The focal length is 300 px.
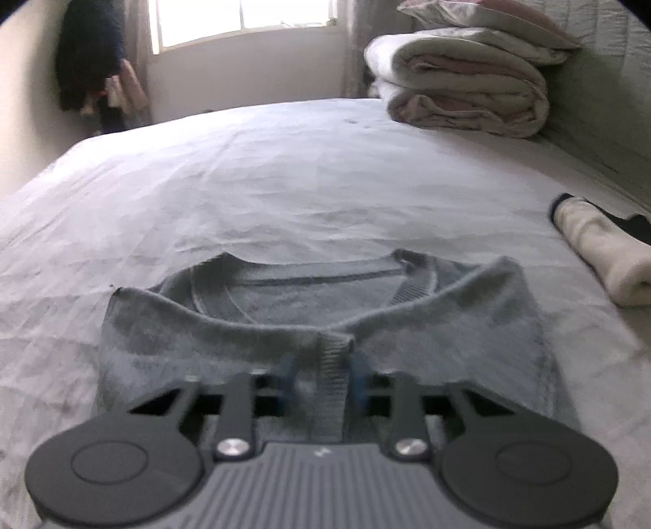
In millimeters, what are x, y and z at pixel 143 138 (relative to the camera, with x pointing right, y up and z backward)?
(-573, 473, -770)

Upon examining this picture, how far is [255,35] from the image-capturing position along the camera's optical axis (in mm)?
1515

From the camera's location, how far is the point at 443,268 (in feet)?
0.759

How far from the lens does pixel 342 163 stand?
434 millimetres

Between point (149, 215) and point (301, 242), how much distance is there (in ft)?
0.726

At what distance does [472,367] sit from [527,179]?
415 mm

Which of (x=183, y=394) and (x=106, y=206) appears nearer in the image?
(x=183, y=394)

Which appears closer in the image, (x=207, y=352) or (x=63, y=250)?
(x=207, y=352)

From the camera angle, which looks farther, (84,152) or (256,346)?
(84,152)

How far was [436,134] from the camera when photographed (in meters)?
0.579

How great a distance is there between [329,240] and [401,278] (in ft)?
0.259

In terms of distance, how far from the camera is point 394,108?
0.691 m

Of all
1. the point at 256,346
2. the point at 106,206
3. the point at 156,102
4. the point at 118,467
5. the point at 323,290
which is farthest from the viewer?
the point at 156,102

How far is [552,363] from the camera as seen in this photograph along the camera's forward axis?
0.149 m

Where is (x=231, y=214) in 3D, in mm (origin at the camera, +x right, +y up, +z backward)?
(-100, 80, -323)

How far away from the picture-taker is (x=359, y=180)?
38.1cm

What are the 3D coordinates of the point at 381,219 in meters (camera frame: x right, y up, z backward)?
(0.062, 0.068, -0.300)

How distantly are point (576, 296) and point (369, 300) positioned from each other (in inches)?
7.78

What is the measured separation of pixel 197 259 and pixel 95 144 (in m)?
1.137

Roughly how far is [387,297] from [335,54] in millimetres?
2104

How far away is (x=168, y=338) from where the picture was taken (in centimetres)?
17.9

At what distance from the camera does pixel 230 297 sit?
0.218 meters

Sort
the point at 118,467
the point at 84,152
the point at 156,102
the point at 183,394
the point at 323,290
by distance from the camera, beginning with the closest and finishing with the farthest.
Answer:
the point at 118,467
the point at 183,394
the point at 323,290
the point at 84,152
the point at 156,102
